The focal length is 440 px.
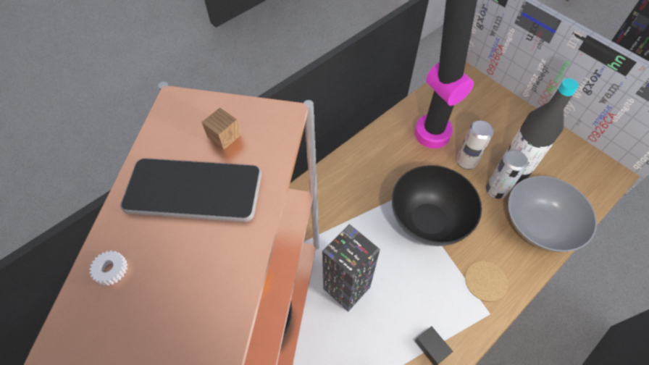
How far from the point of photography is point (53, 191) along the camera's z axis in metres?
1.823

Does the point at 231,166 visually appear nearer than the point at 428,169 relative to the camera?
Yes

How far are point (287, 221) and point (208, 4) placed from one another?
1847 mm

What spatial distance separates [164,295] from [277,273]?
0.888ft

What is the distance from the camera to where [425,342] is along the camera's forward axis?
2.791ft

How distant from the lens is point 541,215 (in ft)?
3.351

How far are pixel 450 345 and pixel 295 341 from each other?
1.014 feet

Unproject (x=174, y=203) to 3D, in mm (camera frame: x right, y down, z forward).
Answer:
(-169, 23, 495)

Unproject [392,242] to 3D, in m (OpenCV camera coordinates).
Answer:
(0.153, 0.135, 0.992)

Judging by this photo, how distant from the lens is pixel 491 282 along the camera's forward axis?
3.075 ft

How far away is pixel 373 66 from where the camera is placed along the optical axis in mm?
1318

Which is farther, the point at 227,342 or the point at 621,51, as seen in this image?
the point at 621,51

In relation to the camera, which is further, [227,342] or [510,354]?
[510,354]

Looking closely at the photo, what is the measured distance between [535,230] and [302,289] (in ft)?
1.792

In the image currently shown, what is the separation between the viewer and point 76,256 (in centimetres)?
96.2

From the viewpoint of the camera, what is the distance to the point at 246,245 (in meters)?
0.476

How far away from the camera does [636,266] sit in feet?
5.361
